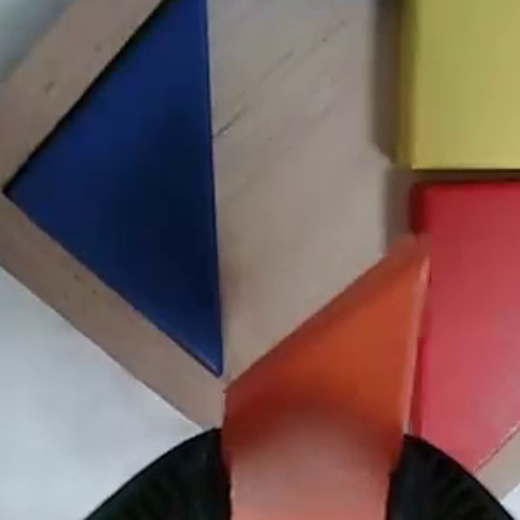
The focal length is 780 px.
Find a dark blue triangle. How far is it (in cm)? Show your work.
Location: (119, 183)
Opposite edges: (11, 183), (212, 174)
Size in the image = √((212 − 11)² + (183 − 174)²) = 201 px
Physical size ≈ 3.5 cm
Distance from the camera = focal length × physical size ÷ size in the image = 780 × 3.5 ÷ 201 = 13.6 cm
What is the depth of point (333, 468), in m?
0.123
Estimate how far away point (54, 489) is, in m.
0.157
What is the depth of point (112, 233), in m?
0.143
